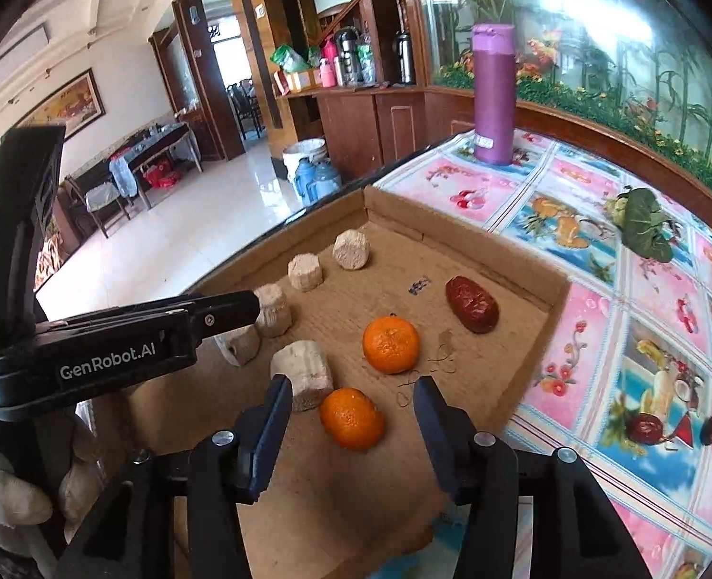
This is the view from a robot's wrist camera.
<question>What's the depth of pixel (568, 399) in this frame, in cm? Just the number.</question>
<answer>13.8</answer>
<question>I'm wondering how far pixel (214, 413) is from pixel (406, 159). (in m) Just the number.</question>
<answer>0.381</answer>
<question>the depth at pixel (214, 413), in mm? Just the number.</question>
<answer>162</answer>
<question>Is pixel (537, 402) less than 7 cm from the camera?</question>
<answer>No.</answer>
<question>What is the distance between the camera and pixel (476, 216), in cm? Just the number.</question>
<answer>27.9</answer>
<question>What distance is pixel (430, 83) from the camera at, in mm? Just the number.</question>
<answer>1114</answer>
